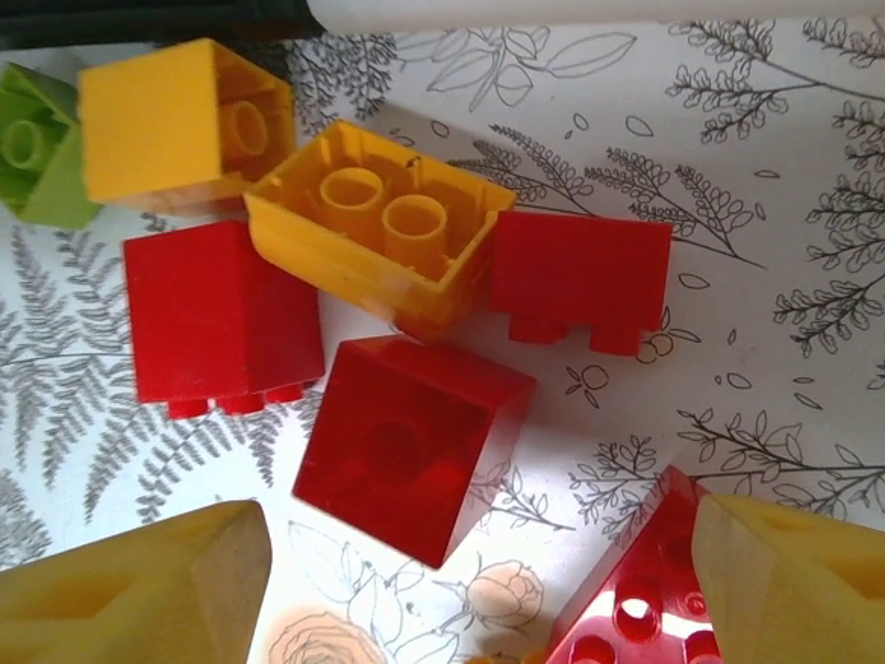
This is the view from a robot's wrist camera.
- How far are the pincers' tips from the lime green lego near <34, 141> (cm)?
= 16
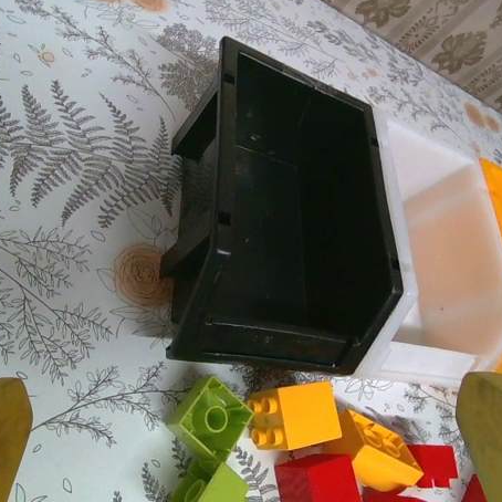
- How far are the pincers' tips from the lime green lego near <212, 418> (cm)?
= 15
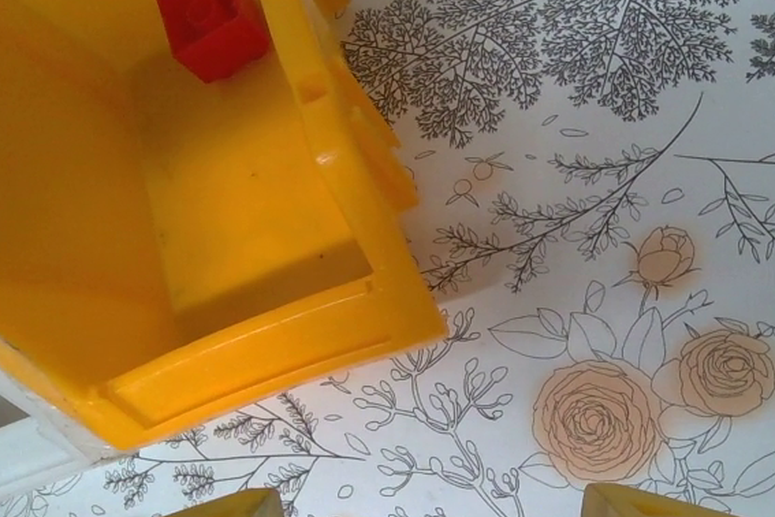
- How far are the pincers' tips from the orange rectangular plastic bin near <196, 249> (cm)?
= 16
